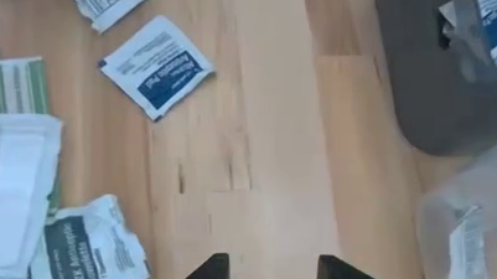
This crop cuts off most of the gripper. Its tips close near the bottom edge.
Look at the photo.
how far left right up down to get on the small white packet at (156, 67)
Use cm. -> left: 5.4 and up: 4.7
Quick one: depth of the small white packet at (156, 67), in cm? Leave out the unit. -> 22.1
